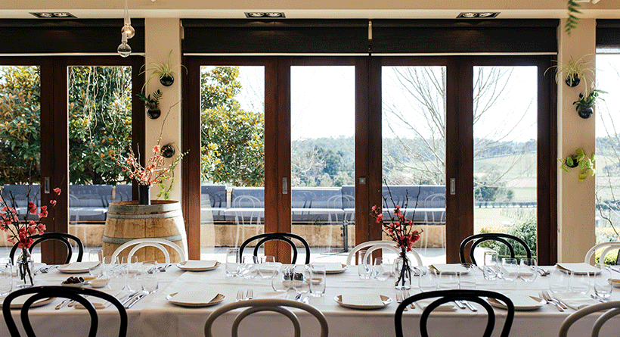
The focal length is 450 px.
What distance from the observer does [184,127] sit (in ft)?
13.7

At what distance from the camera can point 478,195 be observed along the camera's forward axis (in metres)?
4.20

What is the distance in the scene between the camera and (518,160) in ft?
13.7

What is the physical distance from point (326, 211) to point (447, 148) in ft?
4.20

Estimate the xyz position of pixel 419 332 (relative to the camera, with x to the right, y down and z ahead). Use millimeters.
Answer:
(438, 655, 1796)

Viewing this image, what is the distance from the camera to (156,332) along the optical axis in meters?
1.84

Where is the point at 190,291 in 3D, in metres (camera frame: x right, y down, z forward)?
(-0.55, 0.57, 2.06)

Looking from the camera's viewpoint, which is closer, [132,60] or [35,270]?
[35,270]

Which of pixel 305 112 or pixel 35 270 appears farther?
pixel 305 112

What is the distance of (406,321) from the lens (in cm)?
179

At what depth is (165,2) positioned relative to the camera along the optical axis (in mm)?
3820

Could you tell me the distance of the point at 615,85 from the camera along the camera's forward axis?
161 inches

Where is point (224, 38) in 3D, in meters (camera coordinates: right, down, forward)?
(-0.78, -1.18, 4.07)

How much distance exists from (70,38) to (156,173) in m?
1.49

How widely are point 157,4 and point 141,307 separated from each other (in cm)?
283

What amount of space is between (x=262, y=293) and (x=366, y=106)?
2499 millimetres

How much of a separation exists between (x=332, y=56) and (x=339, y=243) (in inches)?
69.2

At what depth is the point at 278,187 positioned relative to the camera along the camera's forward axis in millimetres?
4188

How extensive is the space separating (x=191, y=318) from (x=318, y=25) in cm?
295

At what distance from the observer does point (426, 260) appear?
13.8ft
